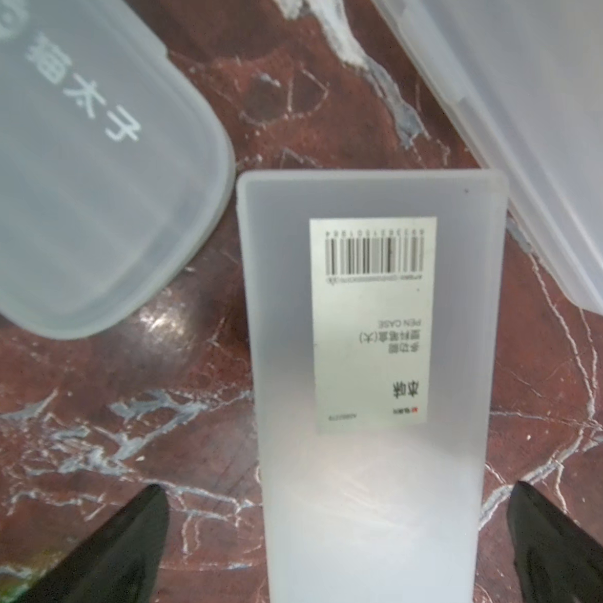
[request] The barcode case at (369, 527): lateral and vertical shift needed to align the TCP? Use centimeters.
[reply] Right 1.1 centimeters / down 2.3 centimeters
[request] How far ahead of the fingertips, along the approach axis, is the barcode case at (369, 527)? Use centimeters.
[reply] Approximately 0.6 centimeters
